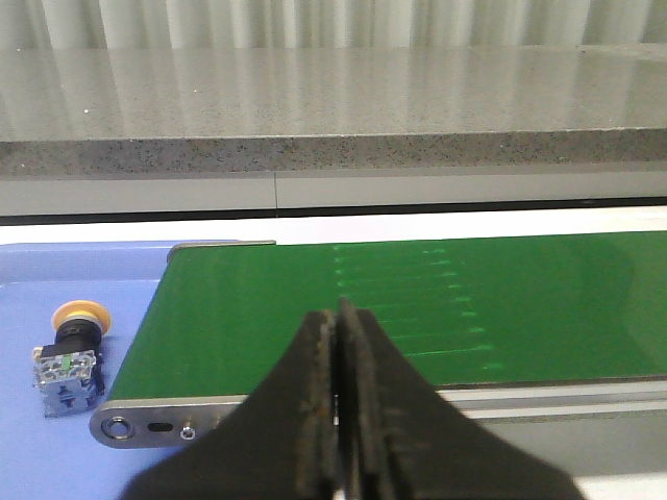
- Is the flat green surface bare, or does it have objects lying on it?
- The green surface is bare, with no objects lying on it.
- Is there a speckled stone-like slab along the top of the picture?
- Yes, there is.
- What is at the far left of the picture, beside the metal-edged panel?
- It is a small part with an orange round top, a black middle and a clear or silvery base.
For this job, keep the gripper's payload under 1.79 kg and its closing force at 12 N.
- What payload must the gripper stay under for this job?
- The gripper's payload must stay under 1.79 kg.
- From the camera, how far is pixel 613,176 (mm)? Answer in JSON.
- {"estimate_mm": 590}
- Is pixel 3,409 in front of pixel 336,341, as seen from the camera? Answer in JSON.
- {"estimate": false}
